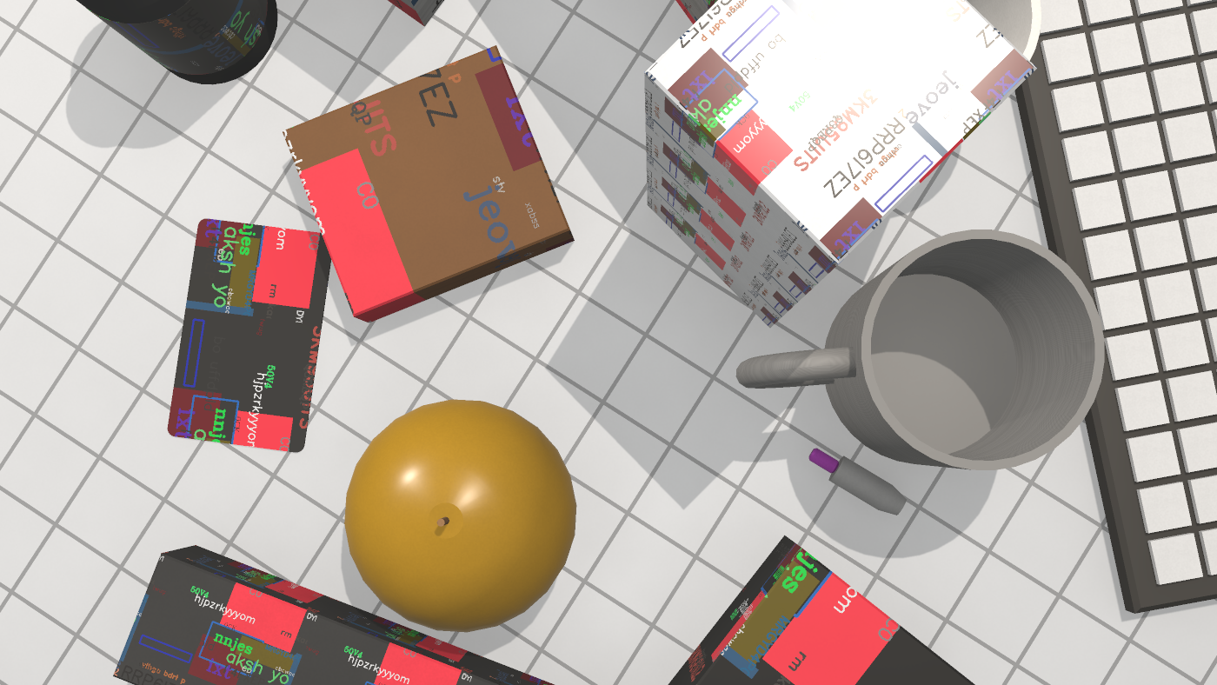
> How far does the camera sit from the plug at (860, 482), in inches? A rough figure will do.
Approximately 20 in
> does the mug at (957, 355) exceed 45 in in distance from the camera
No
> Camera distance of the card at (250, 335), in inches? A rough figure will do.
Approximately 21 in
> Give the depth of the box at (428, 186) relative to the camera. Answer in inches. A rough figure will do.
Approximately 20 in
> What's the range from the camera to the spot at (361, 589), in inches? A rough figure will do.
Approximately 21 in
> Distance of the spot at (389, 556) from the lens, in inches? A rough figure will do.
Approximately 18 in
